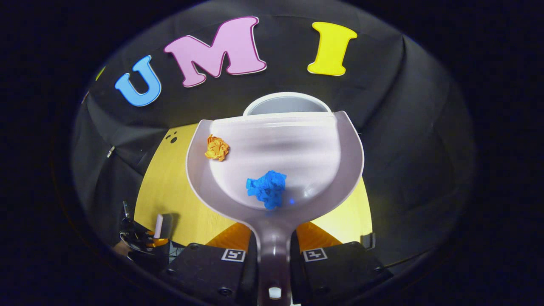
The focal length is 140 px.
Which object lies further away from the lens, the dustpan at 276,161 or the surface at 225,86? the surface at 225,86
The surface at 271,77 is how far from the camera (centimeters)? 41.7 centimeters
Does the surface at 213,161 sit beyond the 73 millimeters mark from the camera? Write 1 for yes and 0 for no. 1
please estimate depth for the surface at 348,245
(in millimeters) 61 millimeters
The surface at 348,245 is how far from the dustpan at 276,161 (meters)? 0.125 meters
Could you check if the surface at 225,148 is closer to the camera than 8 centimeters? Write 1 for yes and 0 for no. 0
